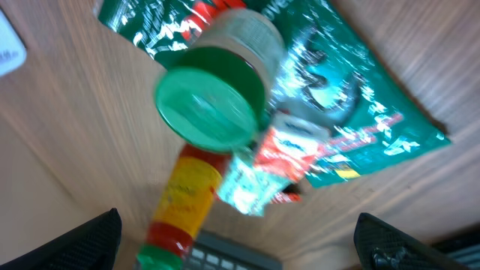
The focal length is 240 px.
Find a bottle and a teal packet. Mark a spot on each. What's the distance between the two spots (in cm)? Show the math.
Bottle: at (187, 199), depth ≈ 24.0 cm
Teal packet: at (335, 89), depth ≈ 19.3 cm
Difference across the image ≈ 16.2 cm
Depth difference = 24.0 − 19.3 = 4.7 cm
Total distance = √(difference across the image² + depth difference²) = √(16.2² + 4.7²) = 16.9 cm
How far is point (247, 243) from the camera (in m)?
0.559
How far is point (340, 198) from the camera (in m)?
0.328
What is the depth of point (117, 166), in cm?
45.8
